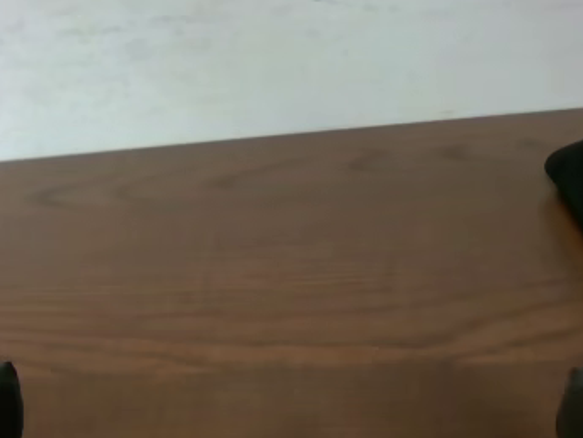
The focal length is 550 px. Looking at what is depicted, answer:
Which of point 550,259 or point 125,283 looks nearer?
point 550,259

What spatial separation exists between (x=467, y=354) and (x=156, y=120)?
449mm

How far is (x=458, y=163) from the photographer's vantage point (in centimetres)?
51.7

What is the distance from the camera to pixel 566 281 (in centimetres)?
36.1

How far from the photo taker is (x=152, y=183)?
567mm

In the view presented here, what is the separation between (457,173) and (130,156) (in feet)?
1.194

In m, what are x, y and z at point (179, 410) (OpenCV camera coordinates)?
(-0.064, 0.109, 0.315)

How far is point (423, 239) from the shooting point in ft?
1.387

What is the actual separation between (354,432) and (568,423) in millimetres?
210

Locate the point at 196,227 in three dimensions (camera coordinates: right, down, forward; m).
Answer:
(-0.083, 0.007, 0.482)

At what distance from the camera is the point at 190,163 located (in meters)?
0.599

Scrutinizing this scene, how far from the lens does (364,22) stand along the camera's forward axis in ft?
1.832

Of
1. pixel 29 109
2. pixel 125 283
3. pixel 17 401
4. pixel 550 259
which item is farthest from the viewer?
pixel 29 109

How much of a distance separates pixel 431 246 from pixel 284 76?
10.80 inches

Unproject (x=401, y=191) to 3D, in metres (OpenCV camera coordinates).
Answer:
(0.097, -0.024, 0.486)

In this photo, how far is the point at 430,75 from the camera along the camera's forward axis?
0.580 meters

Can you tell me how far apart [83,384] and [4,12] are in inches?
17.41

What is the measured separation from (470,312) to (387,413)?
0.095 meters

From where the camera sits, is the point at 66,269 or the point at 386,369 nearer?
the point at 386,369

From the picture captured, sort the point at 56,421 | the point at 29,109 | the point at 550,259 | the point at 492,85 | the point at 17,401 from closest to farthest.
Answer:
the point at 17,401 < the point at 56,421 < the point at 550,259 < the point at 492,85 < the point at 29,109

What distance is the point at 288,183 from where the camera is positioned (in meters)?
0.527

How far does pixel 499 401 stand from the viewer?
11.47 inches

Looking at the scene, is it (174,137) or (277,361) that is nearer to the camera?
(277,361)
